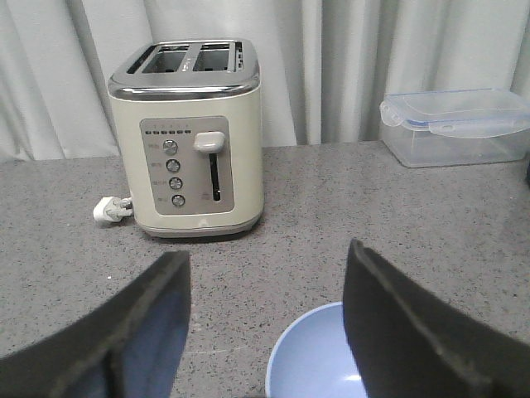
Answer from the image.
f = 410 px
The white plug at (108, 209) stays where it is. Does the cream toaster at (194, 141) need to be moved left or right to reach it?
Left
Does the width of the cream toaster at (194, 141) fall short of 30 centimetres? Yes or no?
Yes
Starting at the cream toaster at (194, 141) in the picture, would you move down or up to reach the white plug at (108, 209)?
Down
